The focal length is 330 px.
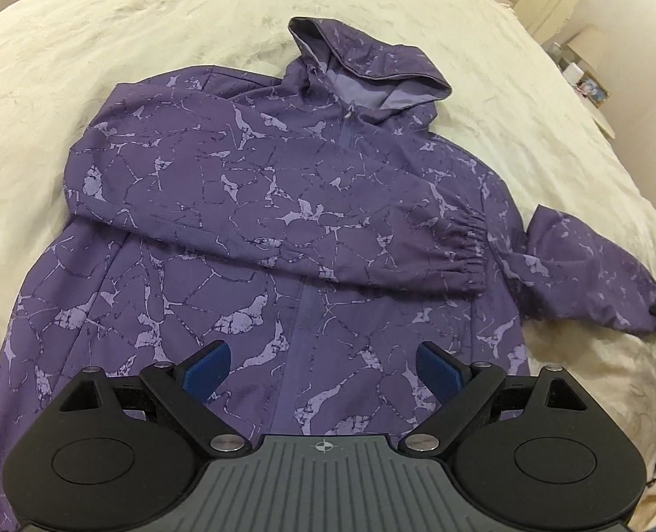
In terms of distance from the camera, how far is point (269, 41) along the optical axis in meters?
0.385

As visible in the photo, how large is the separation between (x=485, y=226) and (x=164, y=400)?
0.304 metres

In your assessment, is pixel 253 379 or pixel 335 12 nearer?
pixel 253 379

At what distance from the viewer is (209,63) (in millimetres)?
326

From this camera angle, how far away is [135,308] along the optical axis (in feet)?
0.653

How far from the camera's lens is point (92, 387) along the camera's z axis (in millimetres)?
76

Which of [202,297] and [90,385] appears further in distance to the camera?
[202,297]

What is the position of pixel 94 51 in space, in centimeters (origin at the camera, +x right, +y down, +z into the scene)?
(-30.5, -28.6, 27.9)

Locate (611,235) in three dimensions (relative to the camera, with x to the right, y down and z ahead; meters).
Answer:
(0.420, -0.051, 0.353)

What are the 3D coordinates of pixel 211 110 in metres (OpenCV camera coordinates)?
(-0.110, -0.148, 0.275)

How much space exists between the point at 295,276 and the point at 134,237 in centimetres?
12.8

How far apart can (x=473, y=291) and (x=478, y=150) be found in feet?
0.738

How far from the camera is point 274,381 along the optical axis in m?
0.211

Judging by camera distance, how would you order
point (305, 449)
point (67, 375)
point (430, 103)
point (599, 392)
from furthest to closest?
point (430, 103), point (599, 392), point (67, 375), point (305, 449)

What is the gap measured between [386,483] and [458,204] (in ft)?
0.982

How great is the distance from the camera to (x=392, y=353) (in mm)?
241

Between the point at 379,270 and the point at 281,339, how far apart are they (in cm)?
9.5

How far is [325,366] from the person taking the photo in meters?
0.224

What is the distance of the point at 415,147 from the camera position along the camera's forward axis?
33.9 centimetres

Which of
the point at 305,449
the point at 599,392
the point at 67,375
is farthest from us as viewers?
the point at 599,392

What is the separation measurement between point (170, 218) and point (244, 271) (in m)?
0.070

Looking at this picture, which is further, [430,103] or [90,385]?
[430,103]

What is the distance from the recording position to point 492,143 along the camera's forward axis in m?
0.412
